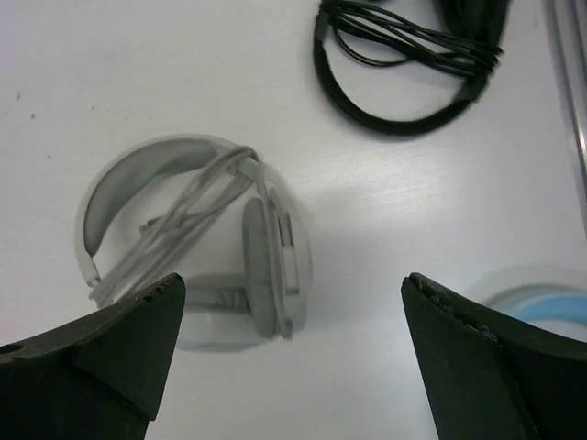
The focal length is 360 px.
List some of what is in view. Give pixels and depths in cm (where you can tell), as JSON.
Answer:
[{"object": "headphones", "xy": [197, 243], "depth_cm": 37.3}, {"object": "grey cable", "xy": [183, 218]}]

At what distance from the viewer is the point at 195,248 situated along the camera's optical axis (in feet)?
1.23

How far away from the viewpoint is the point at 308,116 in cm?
35.4

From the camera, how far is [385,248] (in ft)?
1.18

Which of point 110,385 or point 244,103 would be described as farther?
point 244,103

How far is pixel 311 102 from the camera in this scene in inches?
13.87

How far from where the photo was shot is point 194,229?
0.37m

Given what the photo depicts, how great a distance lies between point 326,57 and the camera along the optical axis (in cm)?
31.7

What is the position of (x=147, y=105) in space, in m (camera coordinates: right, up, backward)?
(-0.154, 0.119, -0.366)

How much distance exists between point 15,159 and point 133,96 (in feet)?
0.49

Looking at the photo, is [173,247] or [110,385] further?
[173,247]

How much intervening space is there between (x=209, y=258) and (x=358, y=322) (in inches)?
6.53

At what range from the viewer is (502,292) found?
0.35m

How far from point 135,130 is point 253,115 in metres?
0.12

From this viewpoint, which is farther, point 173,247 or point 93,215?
point 173,247

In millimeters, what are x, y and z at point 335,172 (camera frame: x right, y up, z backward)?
(37, 49, -356)

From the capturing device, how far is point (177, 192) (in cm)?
37.0

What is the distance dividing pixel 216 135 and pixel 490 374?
33.1 cm
